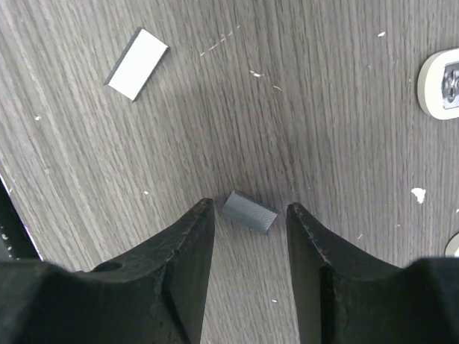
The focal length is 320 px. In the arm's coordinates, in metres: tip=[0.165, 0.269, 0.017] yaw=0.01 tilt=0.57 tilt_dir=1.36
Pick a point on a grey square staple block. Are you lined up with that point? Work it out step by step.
Grey square staple block: at (242, 210)
Spot straight below the gripper: (248, 204)
Gap right in the image ≈ -0.002 m
Gap up in the image ≈ -0.003 m
Image right, in the arm's axes = (cos(yaw), sin(yaw)) = (cos(0.01), sin(0.01)) = (1.000, 0.010)
Image up, in the arm's axes = (-sin(yaw), cos(yaw)) = (-0.010, 1.000)
Move = gap right × image right + gap up × image up = -0.002 × (1.000, 0.010) + (-0.003) × (-0.010, 1.000) = (-0.002, -0.003) m
Target = tip + move = (0.165, 0.269) + (-0.002, -0.003) = (0.163, 0.266) m
Distance to move = √((-0.002)² + (-0.003)²) = 0.004 m
Lined up (within 0.02 m)? 0.004 < 0.02, so yes
